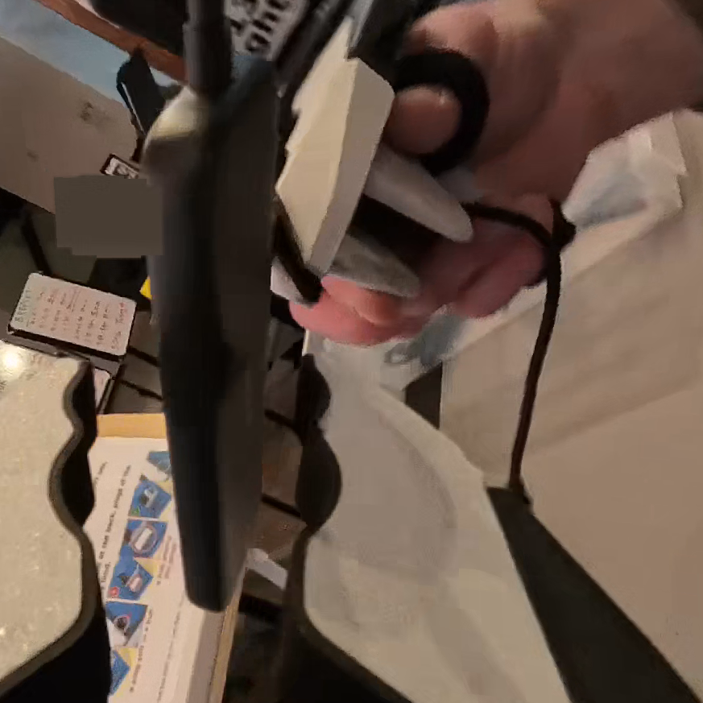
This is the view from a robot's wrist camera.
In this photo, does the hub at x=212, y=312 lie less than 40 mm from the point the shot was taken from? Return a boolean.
False

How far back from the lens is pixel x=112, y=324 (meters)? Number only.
1.741

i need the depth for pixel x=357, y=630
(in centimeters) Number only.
7.0

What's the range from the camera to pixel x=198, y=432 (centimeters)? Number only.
10.6

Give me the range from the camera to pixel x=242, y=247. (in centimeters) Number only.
9.9

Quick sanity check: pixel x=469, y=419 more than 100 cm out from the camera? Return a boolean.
False

